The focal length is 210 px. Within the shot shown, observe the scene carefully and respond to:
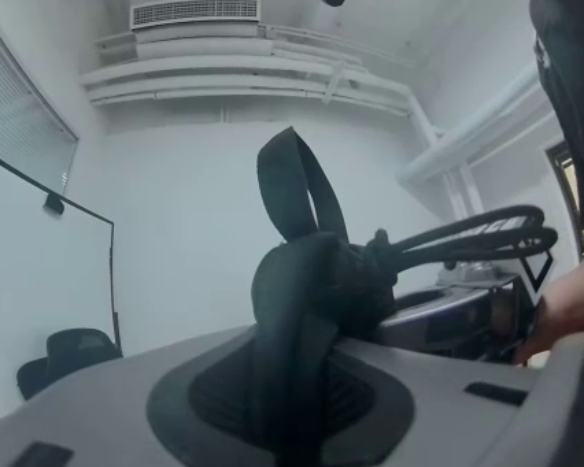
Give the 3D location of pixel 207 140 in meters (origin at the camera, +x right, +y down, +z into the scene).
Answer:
(-0.730, -0.817, 1.614)

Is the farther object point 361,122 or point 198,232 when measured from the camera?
point 361,122

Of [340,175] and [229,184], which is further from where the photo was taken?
[340,175]

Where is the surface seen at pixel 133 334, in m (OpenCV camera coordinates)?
(-1.082, 0.722, 1.126)

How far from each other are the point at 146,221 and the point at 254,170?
3.114ft

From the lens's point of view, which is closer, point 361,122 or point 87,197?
point 87,197

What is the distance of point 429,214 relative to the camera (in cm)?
202.3

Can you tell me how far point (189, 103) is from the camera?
1.663 m

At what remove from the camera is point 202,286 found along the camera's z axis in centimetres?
133.8

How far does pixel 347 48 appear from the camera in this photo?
63.29 inches

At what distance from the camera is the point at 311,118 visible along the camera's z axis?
6.379 feet

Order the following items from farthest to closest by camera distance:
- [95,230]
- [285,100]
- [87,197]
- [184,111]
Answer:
[285,100] → [184,111] → [87,197] → [95,230]

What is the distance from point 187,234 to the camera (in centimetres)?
139.5

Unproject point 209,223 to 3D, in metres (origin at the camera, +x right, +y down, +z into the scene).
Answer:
(-0.614, -0.069, 1.454)

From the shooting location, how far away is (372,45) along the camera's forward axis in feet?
5.319

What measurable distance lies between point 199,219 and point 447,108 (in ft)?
8.436

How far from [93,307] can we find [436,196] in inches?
124.68

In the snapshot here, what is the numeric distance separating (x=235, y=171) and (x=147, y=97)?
0.999m

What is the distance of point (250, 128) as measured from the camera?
174.3 cm

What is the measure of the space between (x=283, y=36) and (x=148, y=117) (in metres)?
1.473

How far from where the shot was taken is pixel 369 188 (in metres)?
1.887

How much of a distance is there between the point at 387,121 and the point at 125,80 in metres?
2.751

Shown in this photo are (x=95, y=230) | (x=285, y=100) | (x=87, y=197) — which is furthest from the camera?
(x=285, y=100)
